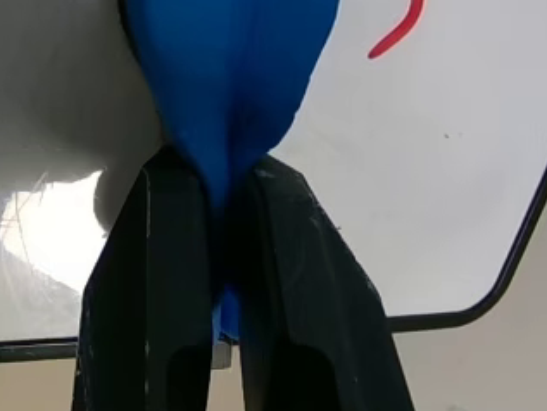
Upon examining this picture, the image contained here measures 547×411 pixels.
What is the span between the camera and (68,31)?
4.28 inches

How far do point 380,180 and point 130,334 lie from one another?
88mm

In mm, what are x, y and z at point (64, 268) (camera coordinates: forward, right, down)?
(133, -41, 13)

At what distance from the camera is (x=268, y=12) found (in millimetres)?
108

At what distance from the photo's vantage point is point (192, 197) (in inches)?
4.02

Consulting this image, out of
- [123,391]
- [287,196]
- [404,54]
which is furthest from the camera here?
[404,54]

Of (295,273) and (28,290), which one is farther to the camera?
(28,290)

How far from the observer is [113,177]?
127mm

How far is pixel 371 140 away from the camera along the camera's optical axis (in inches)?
5.94

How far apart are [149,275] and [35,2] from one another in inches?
1.96

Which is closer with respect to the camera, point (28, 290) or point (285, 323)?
point (285, 323)

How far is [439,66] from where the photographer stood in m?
0.149

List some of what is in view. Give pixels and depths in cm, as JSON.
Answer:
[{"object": "blue eraser", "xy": [230, 38], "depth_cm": 10.7}]

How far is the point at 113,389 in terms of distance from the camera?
0.075 meters

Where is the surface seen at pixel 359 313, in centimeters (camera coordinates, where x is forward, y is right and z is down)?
(8.9, 1.0, 1.3)

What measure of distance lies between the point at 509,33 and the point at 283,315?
0.326 feet

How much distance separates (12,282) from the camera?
0.129m
